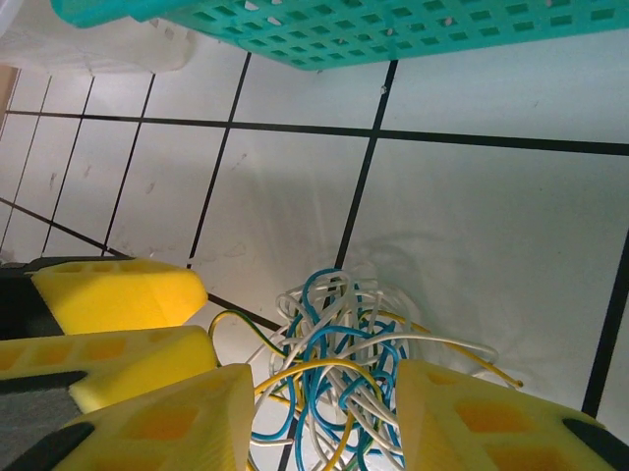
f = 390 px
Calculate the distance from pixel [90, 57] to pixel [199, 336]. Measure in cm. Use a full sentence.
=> As the crow flies, pixel [90, 57] to pixel [199, 336] is 23.2 cm.
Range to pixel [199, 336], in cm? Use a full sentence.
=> The depth of pixel [199, 336] is 11.4 cm.
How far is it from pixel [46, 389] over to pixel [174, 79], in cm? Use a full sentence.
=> The direct distance between pixel [46, 389] and pixel [174, 79] works out to 24.4 cm.
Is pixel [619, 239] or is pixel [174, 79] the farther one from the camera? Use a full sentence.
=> In terms of distance to the camera, between pixel [619, 239] and pixel [174, 79] the larger belongs to pixel [174, 79].
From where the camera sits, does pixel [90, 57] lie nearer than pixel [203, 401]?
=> Nope
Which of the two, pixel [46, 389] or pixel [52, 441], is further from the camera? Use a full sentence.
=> Between pixel [46, 389] and pixel [52, 441], the greater distance from the camera belongs to pixel [46, 389].
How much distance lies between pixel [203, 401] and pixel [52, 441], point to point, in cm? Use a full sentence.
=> Measured in 3D, the distance from pixel [203, 401] to pixel [52, 441] is 2.4 cm.
